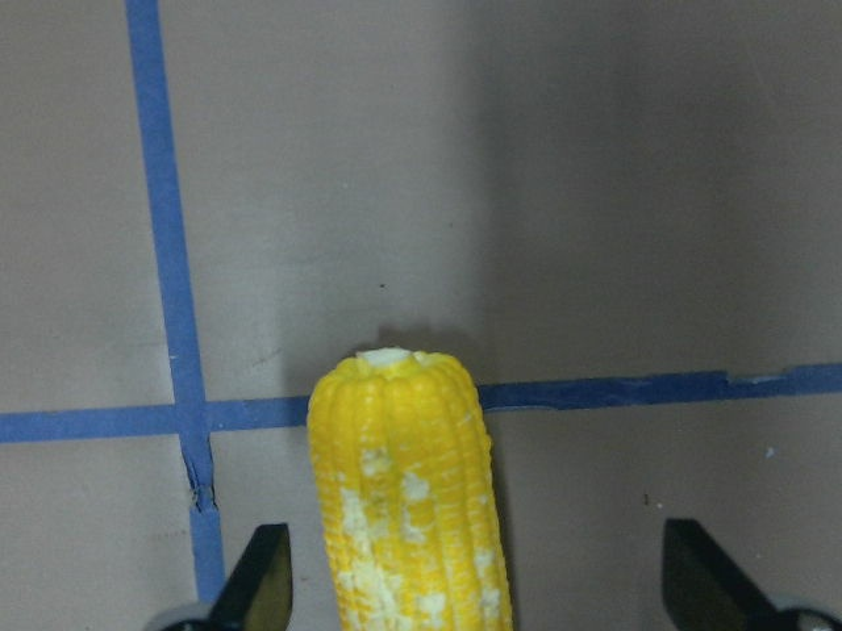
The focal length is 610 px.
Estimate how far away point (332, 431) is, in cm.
16.0
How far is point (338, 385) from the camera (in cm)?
16.5
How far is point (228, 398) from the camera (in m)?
0.20
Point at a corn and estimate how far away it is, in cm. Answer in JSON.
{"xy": [396, 427], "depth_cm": 15.5}
